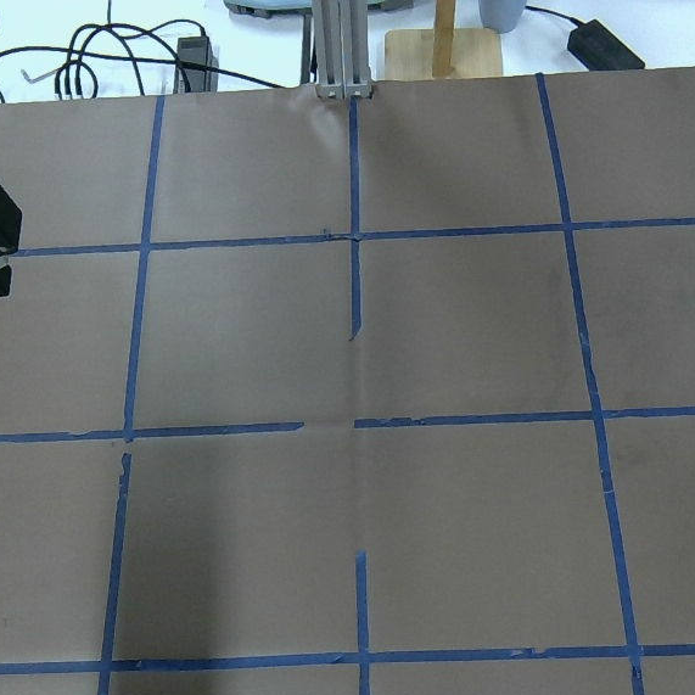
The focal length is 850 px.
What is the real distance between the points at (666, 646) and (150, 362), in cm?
59.5
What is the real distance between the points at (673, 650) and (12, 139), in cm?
97.0
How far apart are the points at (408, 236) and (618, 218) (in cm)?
24.1
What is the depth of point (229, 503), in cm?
85.8
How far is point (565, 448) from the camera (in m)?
0.86
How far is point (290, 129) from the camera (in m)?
1.05
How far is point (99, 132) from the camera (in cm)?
107.2
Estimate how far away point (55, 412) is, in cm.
90.8
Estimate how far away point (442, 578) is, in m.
0.81
